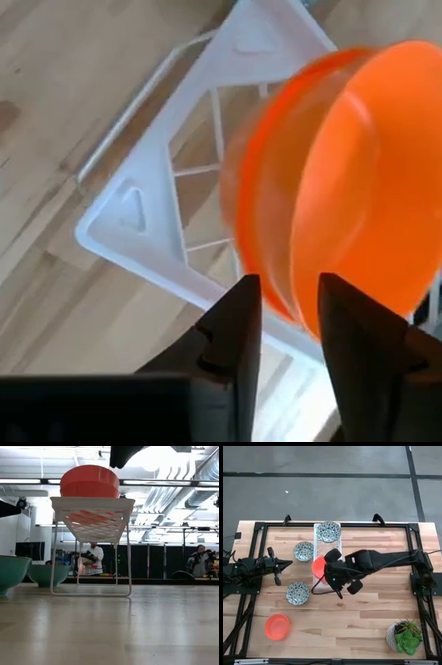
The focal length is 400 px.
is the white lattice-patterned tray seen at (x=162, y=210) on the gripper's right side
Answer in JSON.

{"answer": false}

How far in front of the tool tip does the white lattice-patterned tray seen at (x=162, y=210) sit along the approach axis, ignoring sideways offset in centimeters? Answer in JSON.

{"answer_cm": 7.2}

